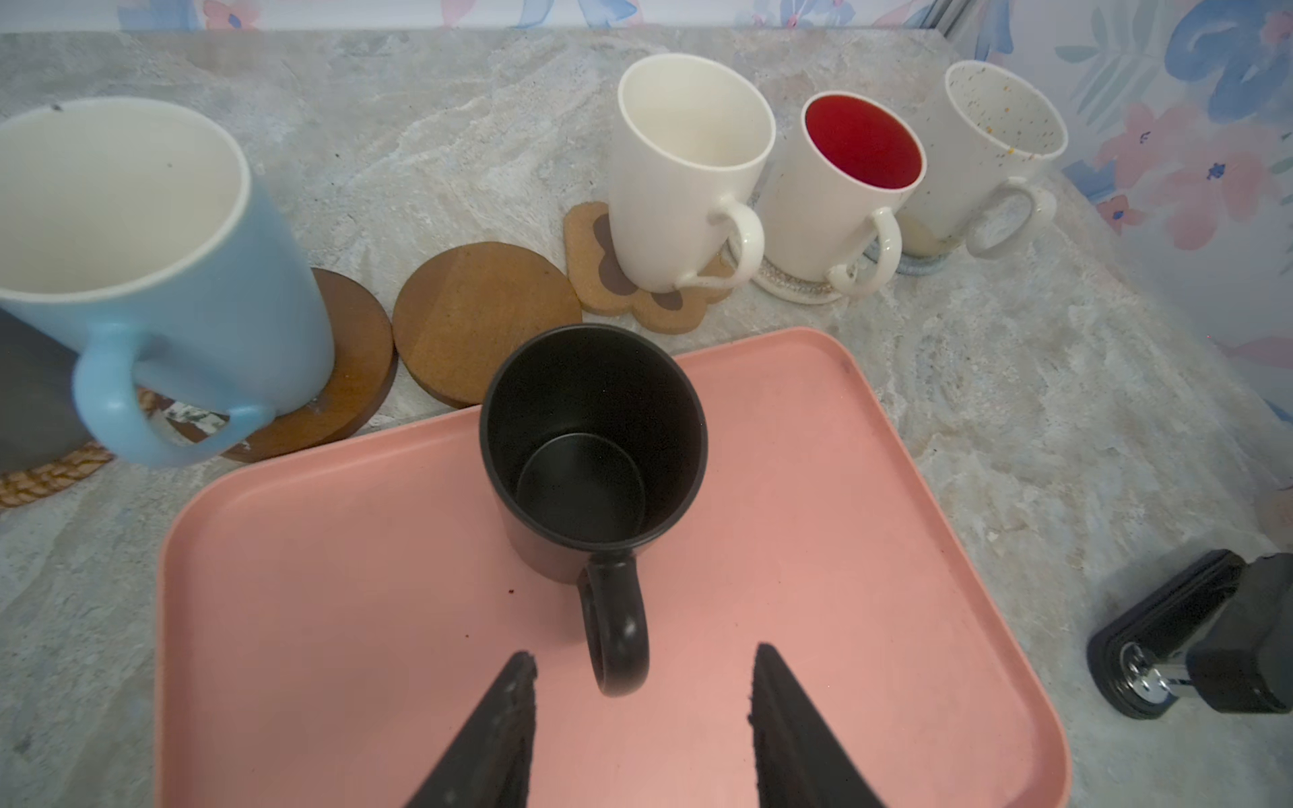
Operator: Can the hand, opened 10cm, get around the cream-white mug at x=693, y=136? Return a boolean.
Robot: True
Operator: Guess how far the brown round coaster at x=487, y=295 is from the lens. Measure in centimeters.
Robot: 27.7cm
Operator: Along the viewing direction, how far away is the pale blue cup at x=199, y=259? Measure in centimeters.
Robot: 14.1cm
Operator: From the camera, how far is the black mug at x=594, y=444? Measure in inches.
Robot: 9.9in
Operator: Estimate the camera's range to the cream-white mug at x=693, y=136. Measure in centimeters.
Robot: 27.2cm
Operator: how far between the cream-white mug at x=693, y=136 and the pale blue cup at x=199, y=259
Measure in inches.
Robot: 9.5in
